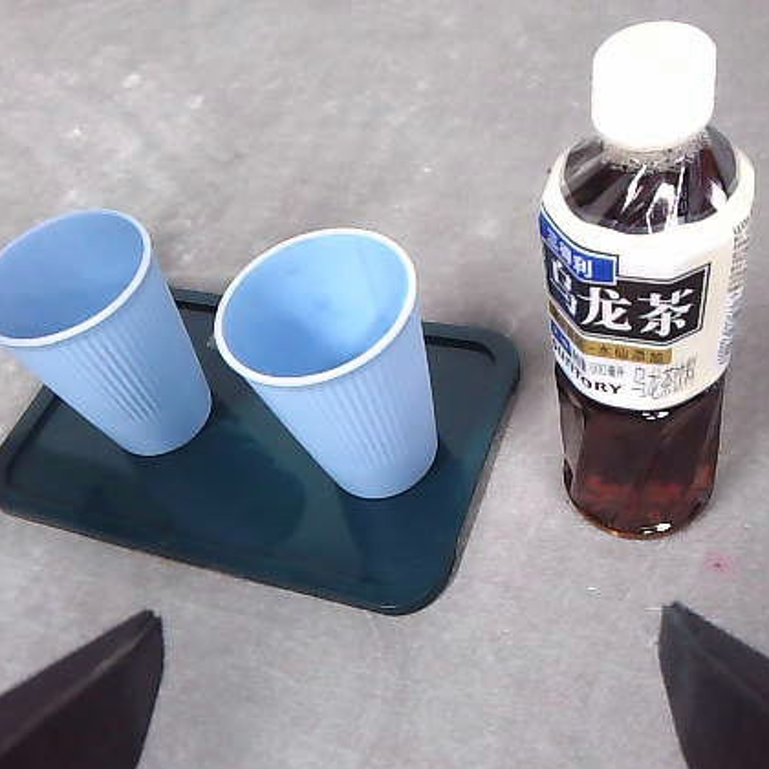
The real-world width of the blue cup near <75, 301> is close to 75 millimeters.
